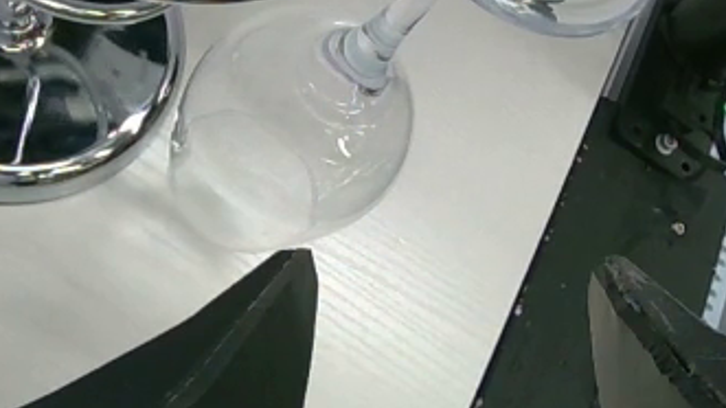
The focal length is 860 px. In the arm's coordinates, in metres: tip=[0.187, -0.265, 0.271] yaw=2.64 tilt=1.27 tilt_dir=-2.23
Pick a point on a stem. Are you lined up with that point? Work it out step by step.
Stem: at (360, 51)
Where the gripper would land if lowered straight down: (181, 402)
Error right in the picture ~ 0.009 m
Error up in the picture ~ 0.082 m
Picture right, in the arm's axes = (cos(yaw), sin(yaw)) = (cos(2.64), sin(2.64)) = (-0.877, 0.481)
Picture up, in the arm's axes = (-sin(yaw), cos(yaw)) = (-0.481, -0.877)
Move = error right * picture right + error up * picture up = 0.009 * (-0.877, 0.481) + 0.082 * (-0.481, -0.877) = (-0.047, -0.068) m
New position = tip + move = (0.187, -0.265) + (-0.047, -0.068) = (0.140, -0.333) m
Length of the move = sqrt((-0.047)**2 + (-0.068)**2) = 0.083 m
Lined up (within 0.02 m)? 0.083 >= 0.02, so no
